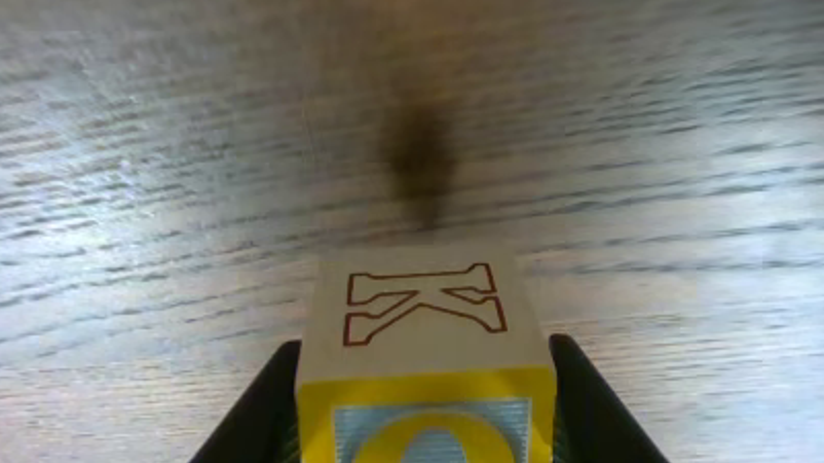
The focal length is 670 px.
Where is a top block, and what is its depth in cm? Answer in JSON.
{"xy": [426, 381], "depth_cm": 7.3}
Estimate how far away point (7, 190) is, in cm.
10.8
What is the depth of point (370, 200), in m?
0.110
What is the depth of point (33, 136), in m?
0.102
